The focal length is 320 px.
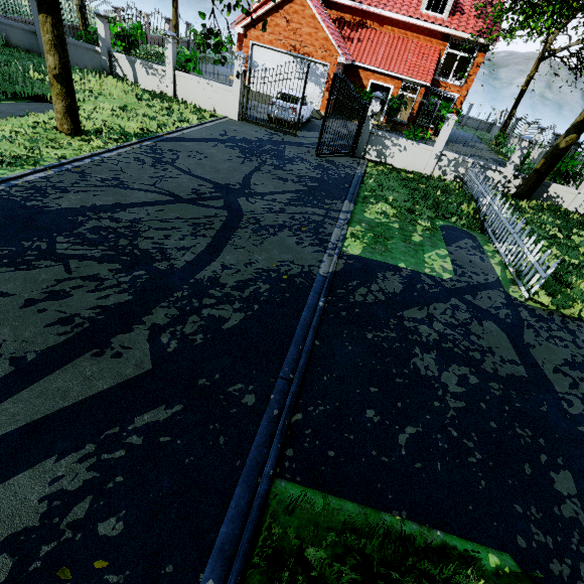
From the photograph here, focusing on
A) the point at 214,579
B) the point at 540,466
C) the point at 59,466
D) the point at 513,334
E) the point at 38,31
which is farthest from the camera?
the point at 38,31

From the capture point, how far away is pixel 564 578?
117 inches

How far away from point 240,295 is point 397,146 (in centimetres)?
1280

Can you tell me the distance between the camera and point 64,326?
4.36m

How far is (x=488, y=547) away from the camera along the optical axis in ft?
10.2

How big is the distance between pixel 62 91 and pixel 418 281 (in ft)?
34.1

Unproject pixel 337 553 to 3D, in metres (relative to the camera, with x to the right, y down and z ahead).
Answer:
(0.43, 2.43, 2.90)

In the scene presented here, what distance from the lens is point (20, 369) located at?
378cm

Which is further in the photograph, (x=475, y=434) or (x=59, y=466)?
(x=475, y=434)

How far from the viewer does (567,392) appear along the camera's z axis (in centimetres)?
510

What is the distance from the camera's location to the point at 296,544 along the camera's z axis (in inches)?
113

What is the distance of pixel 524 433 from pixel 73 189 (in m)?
9.51

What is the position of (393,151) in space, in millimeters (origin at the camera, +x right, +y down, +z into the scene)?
(4719, -6496, 15014)

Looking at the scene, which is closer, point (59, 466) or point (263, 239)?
point (59, 466)

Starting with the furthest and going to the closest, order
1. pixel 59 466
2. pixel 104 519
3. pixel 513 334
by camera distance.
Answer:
1. pixel 513 334
2. pixel 59 466
3. pixel 104 519

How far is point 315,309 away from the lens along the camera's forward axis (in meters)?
5.75

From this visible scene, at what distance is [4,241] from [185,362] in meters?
3.95

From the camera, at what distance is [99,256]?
5.66 m

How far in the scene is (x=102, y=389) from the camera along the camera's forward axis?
3776 mm

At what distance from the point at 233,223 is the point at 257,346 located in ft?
12.6

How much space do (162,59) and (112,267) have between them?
2766cm

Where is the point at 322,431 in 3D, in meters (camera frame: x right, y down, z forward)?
(0.38, 1.70, 3.86)

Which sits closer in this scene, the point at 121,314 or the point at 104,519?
the point at 104,519
